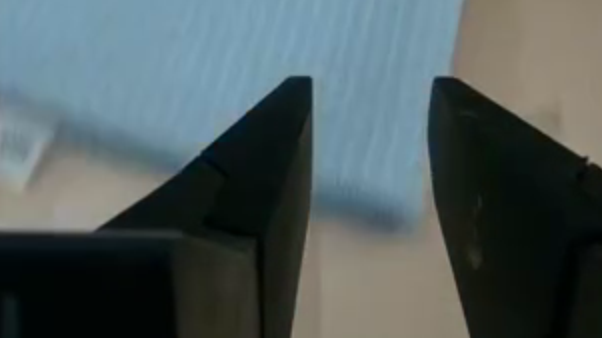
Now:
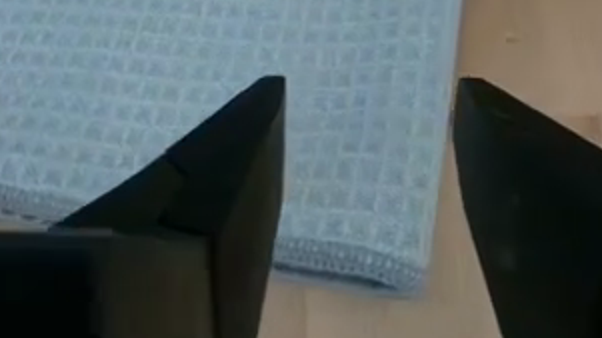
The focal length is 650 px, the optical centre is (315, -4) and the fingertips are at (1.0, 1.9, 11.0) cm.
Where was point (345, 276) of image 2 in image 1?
[350, 214]
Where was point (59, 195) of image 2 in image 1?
[124, 125]
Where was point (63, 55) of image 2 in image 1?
[127, 15]
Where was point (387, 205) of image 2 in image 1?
[389, 162]
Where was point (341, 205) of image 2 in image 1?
[353, 160]
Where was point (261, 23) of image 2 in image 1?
[296, 13]
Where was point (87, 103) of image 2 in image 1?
[148, 57]
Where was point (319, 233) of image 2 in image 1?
[334, 179]
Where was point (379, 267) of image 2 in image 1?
[377, 208]
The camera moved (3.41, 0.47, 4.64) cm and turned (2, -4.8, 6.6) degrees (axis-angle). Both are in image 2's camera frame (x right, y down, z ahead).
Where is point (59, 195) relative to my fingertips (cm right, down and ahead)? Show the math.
Same point in image 1: (124, 125)
Lens distortion: small
With the camera's turn undone = (124, 125) rotated by (-2, 4.8, -6.6) degrees = (198, 164)
Shift in x = 198 − 59 = 139 px
Pixels from centre = 198 − 315 = -117 px
Depth = (focal length × move right − pixels from centre × move ahead) ÷ shift = (650 × 3.41 − (-117) × 4.64) ÷ 139 = (2216.5 − (-542.88)) ÷ 139 = 2759.38 ÷ 139 = 19.9 cm
Right of the camera = (x − centre x) × depth ÷ focal length = (59 − 315) × 19.9 ÷ 650 = -7.8 cm
Down from the camera = (y − centre y) × depth ÷ focal length = (195 − (-4)) × 19.9 ÷ 650 = 6.1 cm
From the fingertips = (right, down, depth) − fingertips = (-7.8, 6.1, 19.9) − (1.0, 1.9, 11.0) = (-8.8, 4.2, 8.9) cm
Would closing now pinch that exact spot? no
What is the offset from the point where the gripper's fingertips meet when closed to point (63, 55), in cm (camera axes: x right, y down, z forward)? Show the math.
Same point in image 1: (127, 15)
Lens distortion: small
With the camera's turn undone = (127, 15) rotated by (-2, 4.8, -6.6) degrees = (189, 55)
Shift in x = 189 − 63 = 126 px
Pixels from centre = 189 − 315 = -126 px
Depth = (focal length × move right − pixels from centre × move ahead) ÷ shift = (650 × 3.41 − (-126) × 4.64) ÷ 126 = (2216.5 − (-584.64)) ÷ 126 = 2801.14 ÷ 126 = 22.2 cm
Right of the camera = (x − centre x) × depth ÷ focal length = (63 − 315) × 22.2 ÷ 650 = -8.6 cm
Down from the camera = (y − centre y) × depth ÷ focal length = (55 − (-4)) × 22.2 ÷ 650 = 2.0 cm
From the fingertips = (right, down, depth) − fingertips = (-8.6, 2.0, 22.2) − (1.0, 1.9, 11.0) = (-9.6, 0.1, 11.2) cm
Would closing now pinch that exact spot? no
